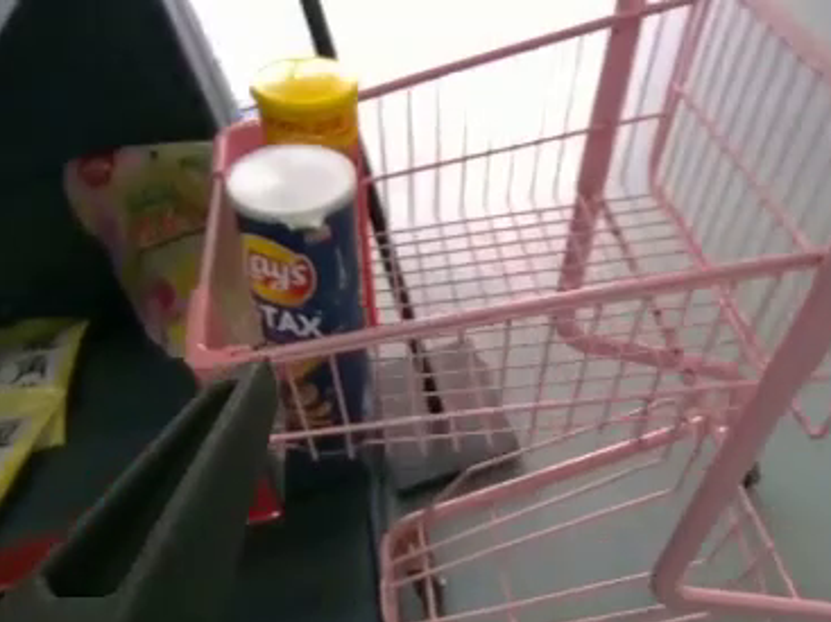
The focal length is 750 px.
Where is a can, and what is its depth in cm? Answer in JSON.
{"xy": [304, 89], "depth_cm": 47.6}
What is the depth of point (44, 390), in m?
0.744
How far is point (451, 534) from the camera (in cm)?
120.1
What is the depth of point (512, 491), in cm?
117.7
